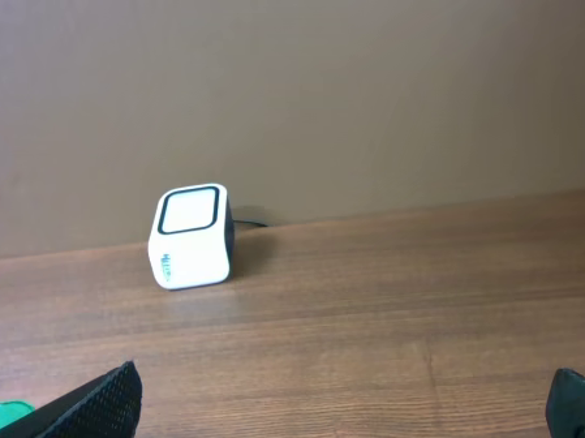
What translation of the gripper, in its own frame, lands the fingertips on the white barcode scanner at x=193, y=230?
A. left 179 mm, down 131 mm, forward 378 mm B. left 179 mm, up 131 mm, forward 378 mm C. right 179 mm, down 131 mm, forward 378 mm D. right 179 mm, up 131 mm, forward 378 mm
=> A
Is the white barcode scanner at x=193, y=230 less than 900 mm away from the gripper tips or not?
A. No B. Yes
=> B
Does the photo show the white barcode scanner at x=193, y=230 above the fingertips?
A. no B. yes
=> B
